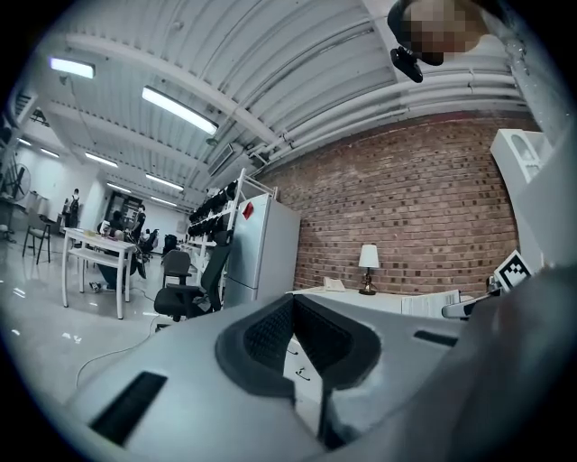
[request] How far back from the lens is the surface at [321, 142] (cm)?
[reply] 168.3 cm
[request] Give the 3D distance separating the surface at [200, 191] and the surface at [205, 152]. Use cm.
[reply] 215.3 cm
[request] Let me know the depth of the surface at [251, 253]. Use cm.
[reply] 113.1 cm
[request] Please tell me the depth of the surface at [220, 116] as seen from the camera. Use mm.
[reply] 1583 mm
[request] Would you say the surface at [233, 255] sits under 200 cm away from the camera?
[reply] yes
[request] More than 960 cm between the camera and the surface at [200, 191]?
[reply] no
